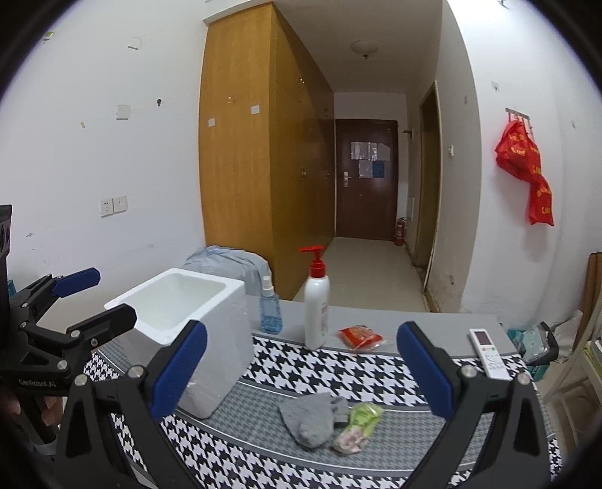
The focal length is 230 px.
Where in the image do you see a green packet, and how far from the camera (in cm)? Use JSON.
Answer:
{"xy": [358, 423], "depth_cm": 22.2}

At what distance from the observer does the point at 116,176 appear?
2.833ft

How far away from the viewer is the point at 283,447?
22.3 cm

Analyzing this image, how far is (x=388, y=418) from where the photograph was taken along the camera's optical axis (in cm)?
25.5

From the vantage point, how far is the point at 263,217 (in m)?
1.480

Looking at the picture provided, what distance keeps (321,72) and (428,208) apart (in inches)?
89.16

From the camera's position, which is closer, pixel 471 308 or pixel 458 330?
pixel 458 330

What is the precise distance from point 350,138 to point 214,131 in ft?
8.584

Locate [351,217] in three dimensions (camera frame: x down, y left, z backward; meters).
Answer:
(-0.639, -0.834, -3.747)

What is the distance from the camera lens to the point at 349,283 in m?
2.301

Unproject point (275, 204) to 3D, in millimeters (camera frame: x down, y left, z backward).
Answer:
(-344, 172, -1508)

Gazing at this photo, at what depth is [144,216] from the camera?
1.101 m

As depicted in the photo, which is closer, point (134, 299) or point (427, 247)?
point (134, 299)

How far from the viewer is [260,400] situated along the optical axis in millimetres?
303

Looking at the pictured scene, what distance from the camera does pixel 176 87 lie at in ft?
3.492

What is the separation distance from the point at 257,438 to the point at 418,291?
2186mm

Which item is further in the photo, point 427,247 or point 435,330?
point 427,247

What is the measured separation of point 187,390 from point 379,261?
9.383ft
